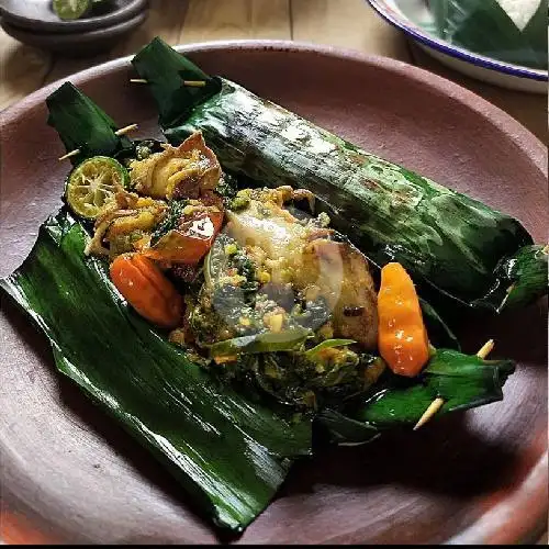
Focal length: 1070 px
real length of the orange chili pepper at (401, 323) (millimetres) = 42
the orange chili pepper at (401, 323) grasp width (millimetres) = 16
width of the calamansi lime slice at (94, 185) (millimetres) = 28
the bamboo skewer at (439, 399)/the calamansi lime slice at (94, 185) farther from lens = calamansi lime slice
